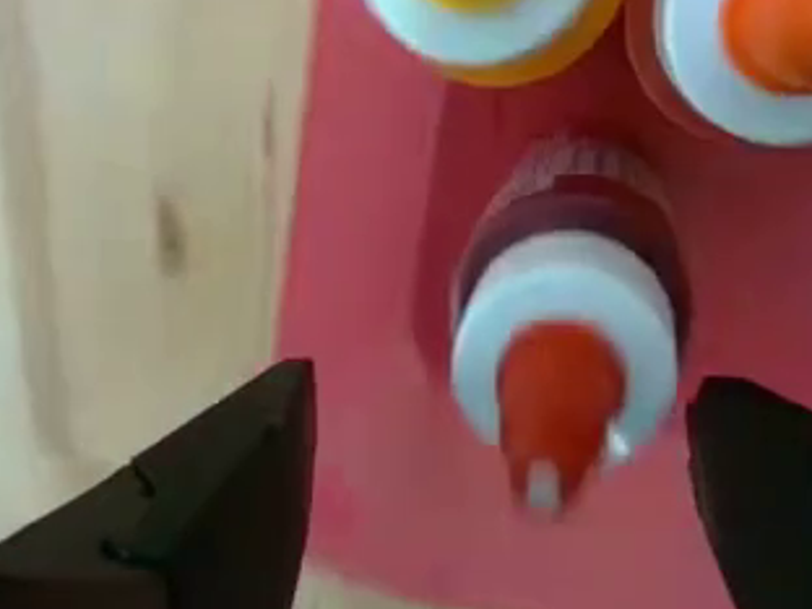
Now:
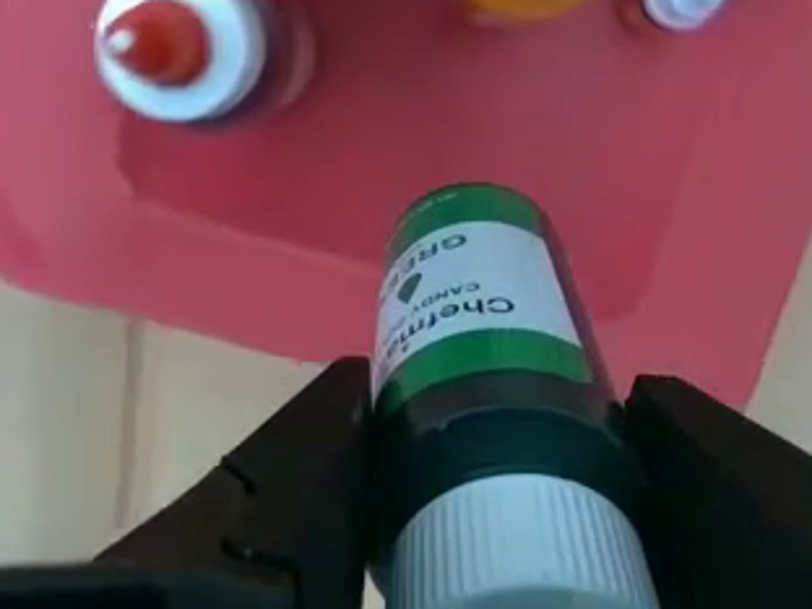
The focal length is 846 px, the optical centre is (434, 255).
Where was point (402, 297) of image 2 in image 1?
moved
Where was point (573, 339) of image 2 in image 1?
moved
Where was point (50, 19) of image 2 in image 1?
[321, 173]
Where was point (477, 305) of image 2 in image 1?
out of view
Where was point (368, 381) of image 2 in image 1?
on the gripper
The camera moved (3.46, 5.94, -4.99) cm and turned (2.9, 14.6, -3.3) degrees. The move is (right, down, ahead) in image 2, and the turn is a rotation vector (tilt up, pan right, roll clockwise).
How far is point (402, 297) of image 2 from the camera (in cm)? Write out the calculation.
In image 1: it moved, so can't triangulate
Depth by eye ≈ 11.5 cm
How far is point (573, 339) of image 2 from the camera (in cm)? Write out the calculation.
In image 1: it moved, so can't triangulate
Depth by eye ≈ 10.3 cm
